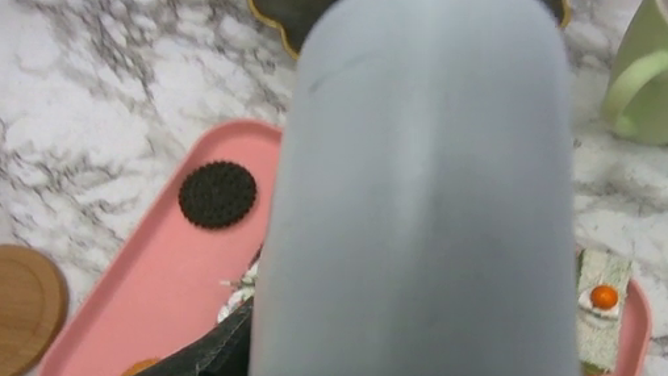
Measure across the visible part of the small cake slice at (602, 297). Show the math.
True span ≈ 6.8 cm
Edge pixels: (599, 375), (605, 252)
Span in the image = sqrt((605 - 599)^2 + (375 - 252)^2) = 123 px
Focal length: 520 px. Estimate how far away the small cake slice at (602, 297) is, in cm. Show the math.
Depth = focal length * true span / span in the image = 520 * 6.8 / 123 = 28.7 cm
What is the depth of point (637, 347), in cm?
29.5
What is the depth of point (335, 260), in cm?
8.6
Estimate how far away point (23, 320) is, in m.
0.301
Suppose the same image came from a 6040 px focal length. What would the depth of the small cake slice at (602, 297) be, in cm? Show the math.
Depth = focal length * true span / span in the image = 6040 * 6.8 / 123 = 333.9 cm
